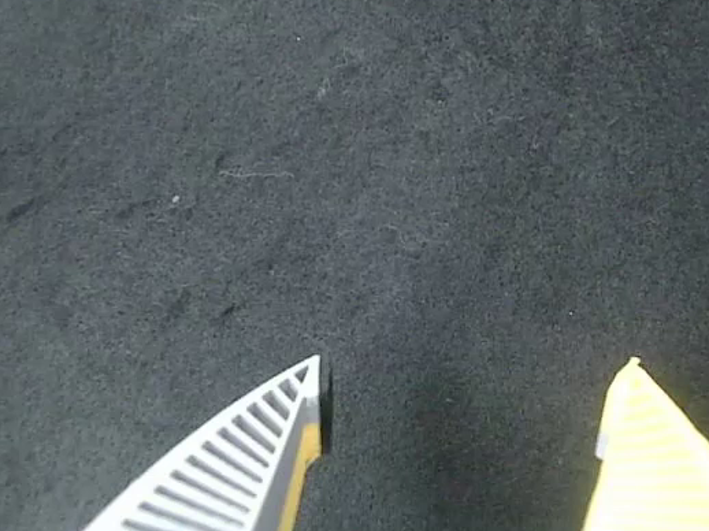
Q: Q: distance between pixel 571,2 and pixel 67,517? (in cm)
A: approximately 19.0 cm
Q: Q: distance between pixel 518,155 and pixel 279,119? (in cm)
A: approximately 6.6 cm
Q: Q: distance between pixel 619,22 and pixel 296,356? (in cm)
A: approximately 13.0 cm
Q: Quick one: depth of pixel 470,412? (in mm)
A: approximately 149 mm
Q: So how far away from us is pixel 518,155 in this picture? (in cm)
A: approximately 16.7 cm
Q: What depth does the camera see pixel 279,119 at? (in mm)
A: approximately 173 mm
